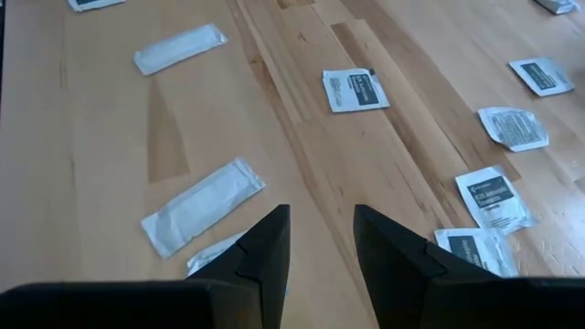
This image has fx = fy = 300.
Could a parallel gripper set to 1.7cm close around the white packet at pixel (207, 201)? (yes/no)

No

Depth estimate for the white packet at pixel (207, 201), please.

222mm

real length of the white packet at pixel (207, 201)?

88mm

